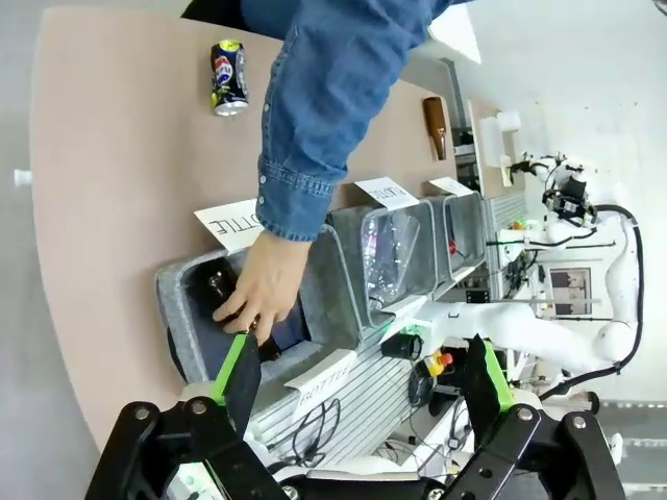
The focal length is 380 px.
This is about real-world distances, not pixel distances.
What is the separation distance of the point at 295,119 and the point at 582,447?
0.370m

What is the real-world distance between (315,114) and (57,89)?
14.43 inches

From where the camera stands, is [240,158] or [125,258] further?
[240,158]

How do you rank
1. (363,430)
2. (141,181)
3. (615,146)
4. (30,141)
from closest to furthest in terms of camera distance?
(30,141)
(141,181)
(363,430)
(615,146)

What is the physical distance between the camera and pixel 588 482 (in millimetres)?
66

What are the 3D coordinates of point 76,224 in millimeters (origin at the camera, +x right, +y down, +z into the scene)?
(-334, -57, 392)

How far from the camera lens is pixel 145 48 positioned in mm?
472

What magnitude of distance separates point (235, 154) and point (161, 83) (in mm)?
181

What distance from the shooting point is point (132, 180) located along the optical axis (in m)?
0.462

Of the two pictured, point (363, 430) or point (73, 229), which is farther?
point (363, 430)

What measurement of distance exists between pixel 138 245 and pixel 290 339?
306 mm

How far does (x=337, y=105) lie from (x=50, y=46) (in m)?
0.426

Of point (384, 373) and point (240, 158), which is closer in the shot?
point (240, 158)

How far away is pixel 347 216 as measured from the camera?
0.655 meters

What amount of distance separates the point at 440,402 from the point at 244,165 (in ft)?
3.146

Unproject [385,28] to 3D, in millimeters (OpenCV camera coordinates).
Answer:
(46, -252, 337)

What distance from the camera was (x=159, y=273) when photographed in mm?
471

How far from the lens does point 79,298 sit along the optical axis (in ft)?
1.277

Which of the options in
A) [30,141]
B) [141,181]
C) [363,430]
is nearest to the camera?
[30,141]

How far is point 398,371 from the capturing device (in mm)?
987

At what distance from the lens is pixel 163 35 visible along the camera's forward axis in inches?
19.49

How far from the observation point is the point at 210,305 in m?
0.537

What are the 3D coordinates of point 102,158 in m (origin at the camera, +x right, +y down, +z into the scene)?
(-0.323, -0.150, 0.425)
